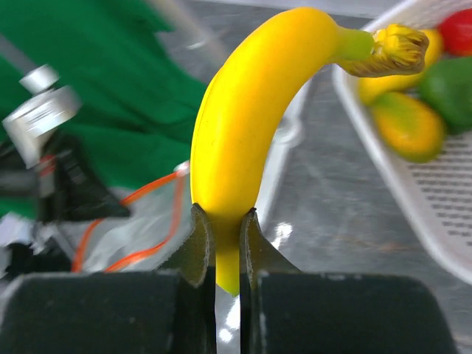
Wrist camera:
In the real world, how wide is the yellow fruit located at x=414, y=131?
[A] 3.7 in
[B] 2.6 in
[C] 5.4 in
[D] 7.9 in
[B]
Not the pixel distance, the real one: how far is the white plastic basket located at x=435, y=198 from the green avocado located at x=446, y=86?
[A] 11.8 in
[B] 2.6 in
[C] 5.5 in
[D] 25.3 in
[C]
